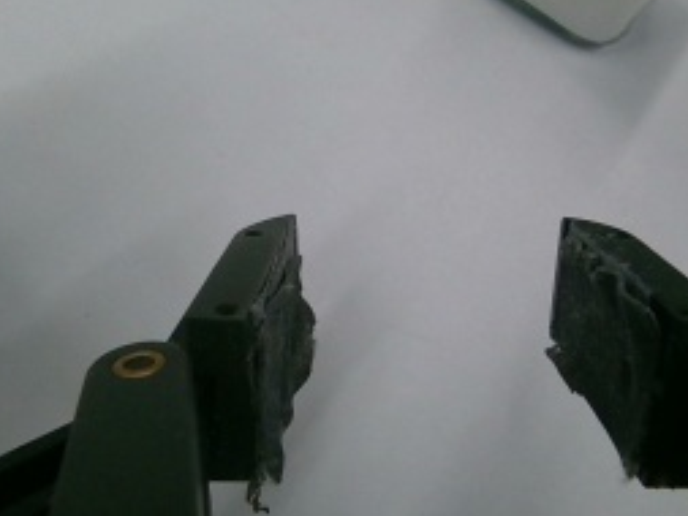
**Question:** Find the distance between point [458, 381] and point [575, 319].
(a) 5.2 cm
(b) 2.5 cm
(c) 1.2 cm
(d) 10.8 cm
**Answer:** a

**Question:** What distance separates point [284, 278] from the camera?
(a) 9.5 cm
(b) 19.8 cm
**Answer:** a

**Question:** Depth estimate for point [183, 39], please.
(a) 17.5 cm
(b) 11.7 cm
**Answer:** a

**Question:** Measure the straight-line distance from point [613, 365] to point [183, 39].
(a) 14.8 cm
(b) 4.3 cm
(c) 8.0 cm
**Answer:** a

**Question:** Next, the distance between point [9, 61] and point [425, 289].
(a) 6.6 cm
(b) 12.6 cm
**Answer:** b

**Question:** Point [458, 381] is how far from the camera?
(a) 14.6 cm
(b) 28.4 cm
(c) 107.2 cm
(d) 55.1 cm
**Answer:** a

